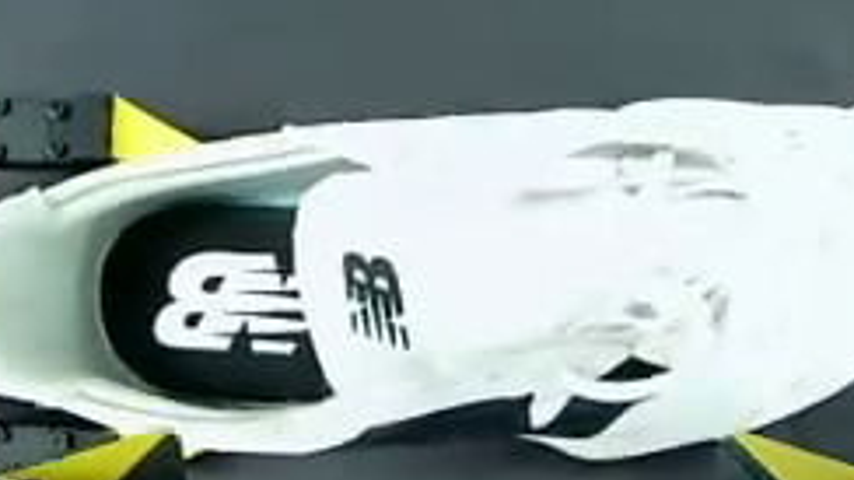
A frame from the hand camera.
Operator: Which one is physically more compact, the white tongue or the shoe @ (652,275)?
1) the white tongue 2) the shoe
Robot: 1
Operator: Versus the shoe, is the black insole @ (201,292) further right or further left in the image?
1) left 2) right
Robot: 1
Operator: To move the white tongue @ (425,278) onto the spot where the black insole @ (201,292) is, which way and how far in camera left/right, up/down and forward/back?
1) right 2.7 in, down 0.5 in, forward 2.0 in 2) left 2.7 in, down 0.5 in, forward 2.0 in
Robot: 2
